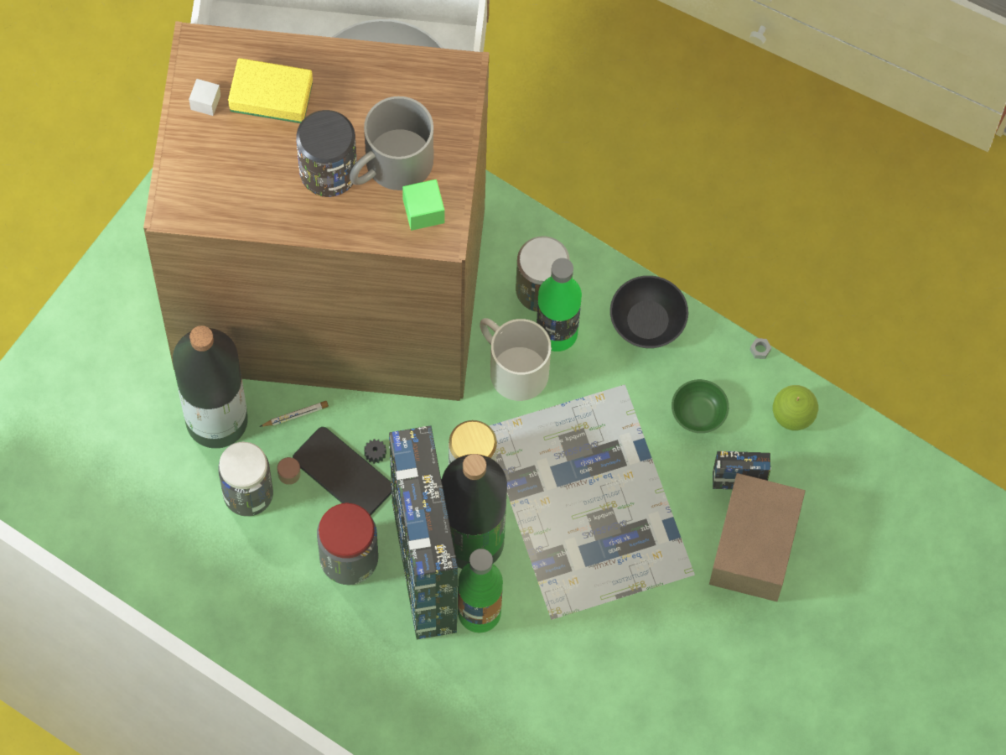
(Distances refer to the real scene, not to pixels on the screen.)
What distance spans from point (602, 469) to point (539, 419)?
0.114m

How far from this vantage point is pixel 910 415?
17.883 ft

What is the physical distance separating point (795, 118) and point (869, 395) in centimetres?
52.4

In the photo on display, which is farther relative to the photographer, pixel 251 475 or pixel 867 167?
pixel 867 167

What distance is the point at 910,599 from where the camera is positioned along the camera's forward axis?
450.2 cm

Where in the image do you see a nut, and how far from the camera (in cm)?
[762,343], 462.8 cm

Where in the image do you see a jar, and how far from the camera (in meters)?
[347, 544], 4.384 meters

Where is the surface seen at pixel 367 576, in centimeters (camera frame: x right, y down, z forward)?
(-18.6, 27.4, 448.6)

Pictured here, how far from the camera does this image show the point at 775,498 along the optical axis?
447.1cm

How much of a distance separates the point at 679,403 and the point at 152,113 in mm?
1433

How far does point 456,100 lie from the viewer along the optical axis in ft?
13.845

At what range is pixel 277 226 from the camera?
4.151 meters

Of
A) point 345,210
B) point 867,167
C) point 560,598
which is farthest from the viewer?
point 867,167

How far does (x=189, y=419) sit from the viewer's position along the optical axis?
4.498 metres

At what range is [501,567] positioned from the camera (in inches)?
177.50

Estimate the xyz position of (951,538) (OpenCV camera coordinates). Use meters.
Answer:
(0.625, 0.225, 4.535)

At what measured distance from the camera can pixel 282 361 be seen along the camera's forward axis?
14.847 ft

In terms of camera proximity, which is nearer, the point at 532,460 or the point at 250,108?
the point at 250,108

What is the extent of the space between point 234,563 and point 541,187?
130.9 centimetres
